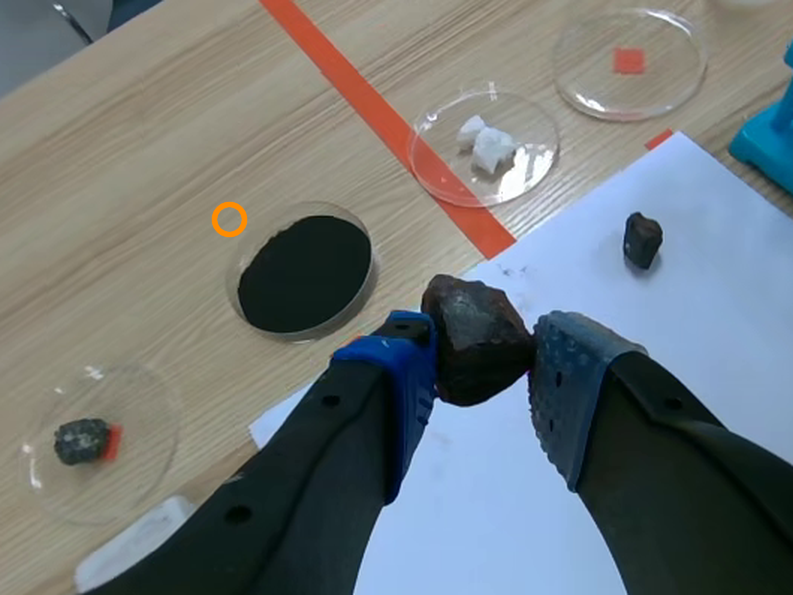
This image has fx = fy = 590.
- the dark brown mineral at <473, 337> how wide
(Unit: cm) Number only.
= 2.1
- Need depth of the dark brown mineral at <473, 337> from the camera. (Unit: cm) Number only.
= 13.6
